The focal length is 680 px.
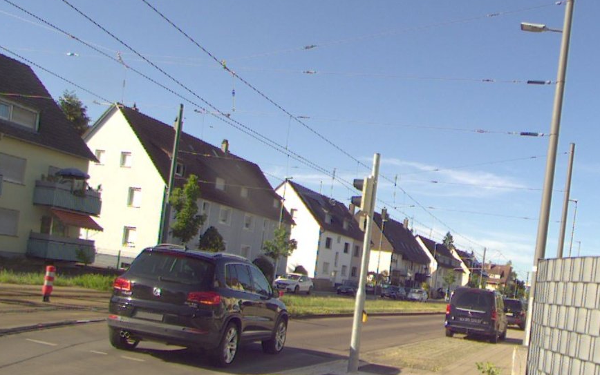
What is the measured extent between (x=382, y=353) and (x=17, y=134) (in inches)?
1159

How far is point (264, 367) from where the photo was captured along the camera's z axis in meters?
11.1

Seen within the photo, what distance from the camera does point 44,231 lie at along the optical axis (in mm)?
42120

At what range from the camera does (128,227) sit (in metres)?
52.4

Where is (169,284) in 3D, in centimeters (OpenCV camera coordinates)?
(-179, 132, 977)

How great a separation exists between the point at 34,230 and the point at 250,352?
31.1 m

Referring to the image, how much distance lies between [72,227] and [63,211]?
1043 mm

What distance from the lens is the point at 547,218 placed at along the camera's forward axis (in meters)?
17.2

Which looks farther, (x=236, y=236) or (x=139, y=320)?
(x=236, y=236)

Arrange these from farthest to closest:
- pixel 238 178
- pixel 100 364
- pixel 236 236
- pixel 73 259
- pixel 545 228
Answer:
pixel 238 178 → pixel 236 236 → pixel 73 259 → pixel 545 228 → pixel 100 364

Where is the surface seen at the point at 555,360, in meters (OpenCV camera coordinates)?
(2.22, 1.44, 5.59)

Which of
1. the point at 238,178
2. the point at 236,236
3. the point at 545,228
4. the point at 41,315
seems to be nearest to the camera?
the point at 41,315

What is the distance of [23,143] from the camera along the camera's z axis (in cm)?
3954

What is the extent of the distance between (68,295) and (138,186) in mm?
32760

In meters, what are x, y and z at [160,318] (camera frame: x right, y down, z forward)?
(-1.90, 1.74, 9.62)

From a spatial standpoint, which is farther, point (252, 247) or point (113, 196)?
point (252, 247)

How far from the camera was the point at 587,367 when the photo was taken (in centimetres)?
500

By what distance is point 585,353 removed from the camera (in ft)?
16.4

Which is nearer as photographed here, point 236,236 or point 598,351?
point 598,351

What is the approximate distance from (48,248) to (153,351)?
30.9 metres

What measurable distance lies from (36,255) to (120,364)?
3253 centimetres

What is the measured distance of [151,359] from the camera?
10.4 meters

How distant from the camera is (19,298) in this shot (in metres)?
17.4
